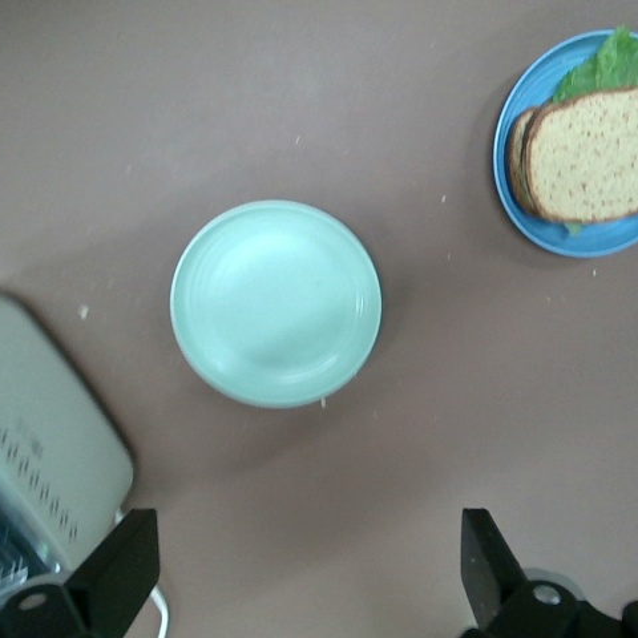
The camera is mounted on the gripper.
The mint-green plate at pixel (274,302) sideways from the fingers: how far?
About 5.9 centimeters to the left.

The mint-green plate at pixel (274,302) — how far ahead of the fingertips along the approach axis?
Close to 34.7 centimeters.

